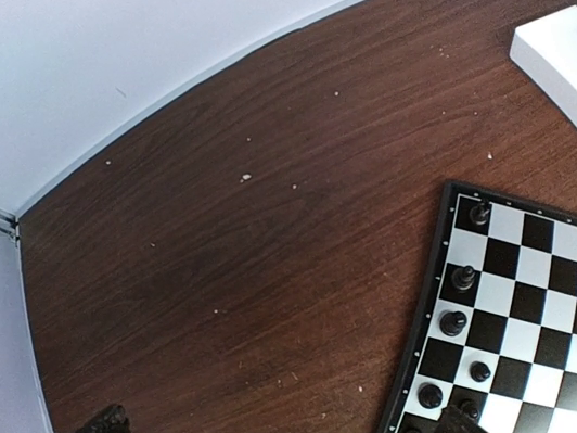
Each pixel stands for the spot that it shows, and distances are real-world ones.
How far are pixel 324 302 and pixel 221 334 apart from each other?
0.10 metres

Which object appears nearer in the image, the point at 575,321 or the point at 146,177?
the point at 575,321

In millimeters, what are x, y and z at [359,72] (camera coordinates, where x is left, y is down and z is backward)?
(-83, -169, -401)

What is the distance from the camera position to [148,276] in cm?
37.1

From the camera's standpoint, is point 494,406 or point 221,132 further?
point 221,132

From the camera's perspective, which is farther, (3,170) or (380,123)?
(3,170)

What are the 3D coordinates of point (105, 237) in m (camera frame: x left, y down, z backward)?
(0.223, 0.023, -0.408)

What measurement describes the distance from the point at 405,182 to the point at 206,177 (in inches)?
8.33

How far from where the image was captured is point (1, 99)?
1.159ft

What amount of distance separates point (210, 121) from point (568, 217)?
0.40m

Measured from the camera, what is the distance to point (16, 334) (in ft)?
1.27

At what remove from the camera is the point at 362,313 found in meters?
0.30

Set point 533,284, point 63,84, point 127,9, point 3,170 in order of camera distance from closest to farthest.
point 533,284, point 127,9, point 63,84, point 3,170

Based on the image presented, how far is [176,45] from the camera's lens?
42.8 centimetres

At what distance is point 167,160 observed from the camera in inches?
16.71

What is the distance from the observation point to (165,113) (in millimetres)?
458

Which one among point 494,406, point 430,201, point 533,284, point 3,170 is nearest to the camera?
point 494,406

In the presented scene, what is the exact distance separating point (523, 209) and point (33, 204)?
2.138 ft

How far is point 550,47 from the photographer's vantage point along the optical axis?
306 millimetres

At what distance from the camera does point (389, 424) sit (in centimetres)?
24.7

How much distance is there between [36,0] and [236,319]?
1.343ft

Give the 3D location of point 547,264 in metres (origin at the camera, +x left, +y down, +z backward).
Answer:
(-0.223, 0.037, -0.259)

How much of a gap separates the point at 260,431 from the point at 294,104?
34.1cm
